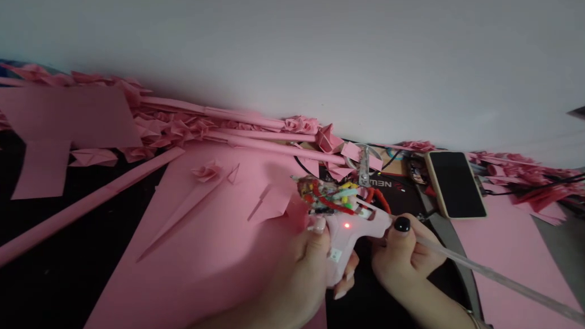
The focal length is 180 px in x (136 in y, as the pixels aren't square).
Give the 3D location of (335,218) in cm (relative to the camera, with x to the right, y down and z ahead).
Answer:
(4.1, 7.0, 17.4)

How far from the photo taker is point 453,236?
11.69 inches

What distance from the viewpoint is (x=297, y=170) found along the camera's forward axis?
0.970 feet

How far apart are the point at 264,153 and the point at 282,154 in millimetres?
29

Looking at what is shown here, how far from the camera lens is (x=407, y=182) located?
35.0cm

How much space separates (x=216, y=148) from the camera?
0.883 ft

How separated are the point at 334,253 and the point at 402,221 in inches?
2.92

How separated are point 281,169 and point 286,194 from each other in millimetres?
69

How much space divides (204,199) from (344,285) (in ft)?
0.638

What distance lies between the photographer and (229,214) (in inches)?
9.09

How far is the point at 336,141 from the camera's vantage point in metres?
0.310

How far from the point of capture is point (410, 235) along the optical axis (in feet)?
0.509

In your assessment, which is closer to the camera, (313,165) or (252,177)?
(252,177)

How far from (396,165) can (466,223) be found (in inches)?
6.73

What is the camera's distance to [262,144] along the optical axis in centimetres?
29.1

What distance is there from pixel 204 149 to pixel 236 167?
0.058 meters

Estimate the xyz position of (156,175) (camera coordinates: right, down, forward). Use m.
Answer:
(-0.176, 0.018, 0.232)

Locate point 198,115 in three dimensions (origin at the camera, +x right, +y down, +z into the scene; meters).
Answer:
(-0.131, -0.090, 0.247)

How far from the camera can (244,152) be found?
10.99 inches

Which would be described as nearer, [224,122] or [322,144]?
[224,122]
